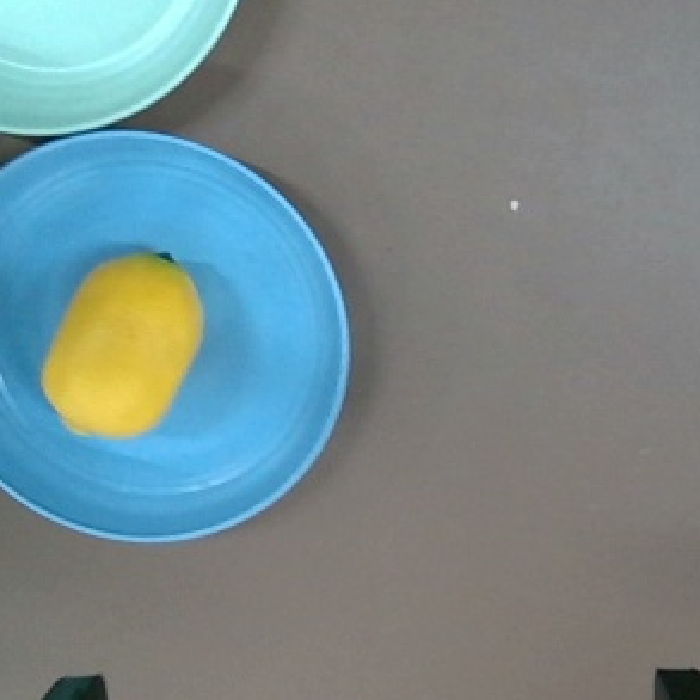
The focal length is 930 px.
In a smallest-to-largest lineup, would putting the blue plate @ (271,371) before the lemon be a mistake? yes
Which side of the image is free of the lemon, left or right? right
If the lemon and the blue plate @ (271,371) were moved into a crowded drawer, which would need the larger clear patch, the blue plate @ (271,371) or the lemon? the blue plate
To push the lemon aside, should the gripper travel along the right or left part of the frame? left
